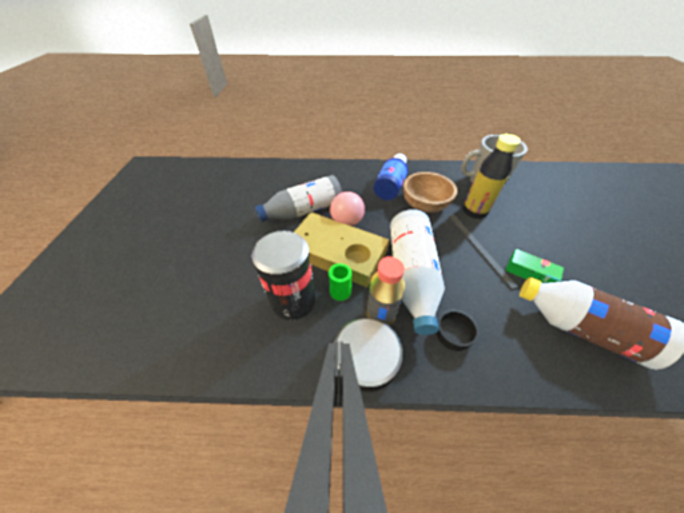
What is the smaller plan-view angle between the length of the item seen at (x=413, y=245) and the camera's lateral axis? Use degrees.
87

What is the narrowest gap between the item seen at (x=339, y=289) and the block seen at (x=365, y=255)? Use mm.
10

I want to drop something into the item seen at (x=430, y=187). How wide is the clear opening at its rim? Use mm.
91

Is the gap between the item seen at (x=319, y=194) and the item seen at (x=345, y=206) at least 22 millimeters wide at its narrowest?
No.

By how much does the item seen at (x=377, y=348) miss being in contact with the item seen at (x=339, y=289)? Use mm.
50

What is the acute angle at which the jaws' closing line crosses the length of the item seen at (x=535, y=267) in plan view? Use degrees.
33

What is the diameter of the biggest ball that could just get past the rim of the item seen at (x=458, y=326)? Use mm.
47

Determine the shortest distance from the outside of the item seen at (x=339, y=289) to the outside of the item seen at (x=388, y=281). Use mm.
34

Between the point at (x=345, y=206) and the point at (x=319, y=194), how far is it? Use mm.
67

